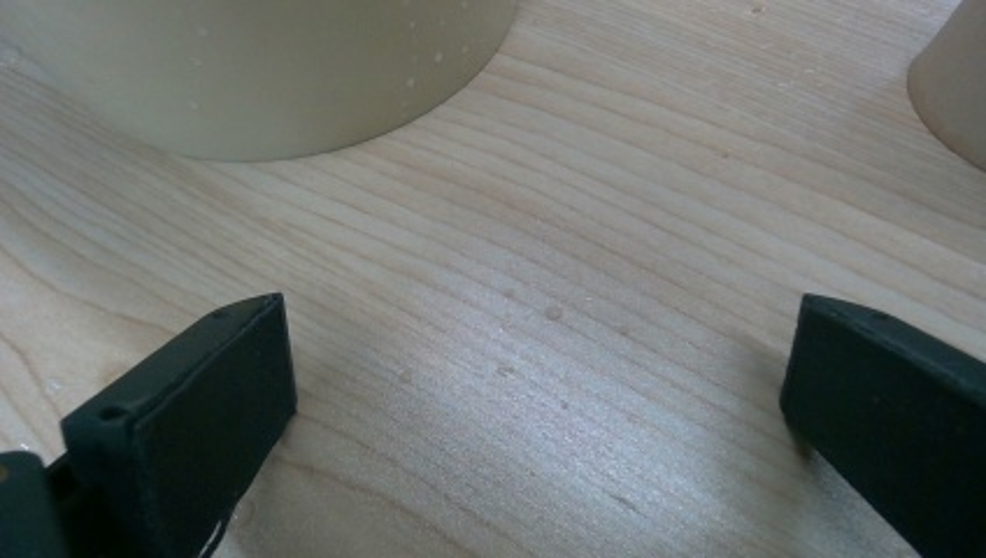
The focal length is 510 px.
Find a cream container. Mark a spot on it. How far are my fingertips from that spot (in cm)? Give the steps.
Where the fingertips would meet: pixel (531, 308), depth ≈ 11.2 cm
Cream container: pixel (254, 70), depth ≈ 10.0 cm
Forward = object depth - fingertip depth = 10.0 - 11.2 = -1.2 cm
Right of the fingertips ≈ -5.6 cm
Down from the fingertips ≈ -4.8 cm
Straight-line distance = sqrt(forward^2 + right^2 + down^2) = sqrt((-1.2)^2 + (-5.6)^2 + (-4.8)^2) = 7.5 cm
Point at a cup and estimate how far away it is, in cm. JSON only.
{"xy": [952, 80], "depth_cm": 12.1}
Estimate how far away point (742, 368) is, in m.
0.101
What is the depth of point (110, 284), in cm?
11.1
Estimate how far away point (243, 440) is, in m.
0.070
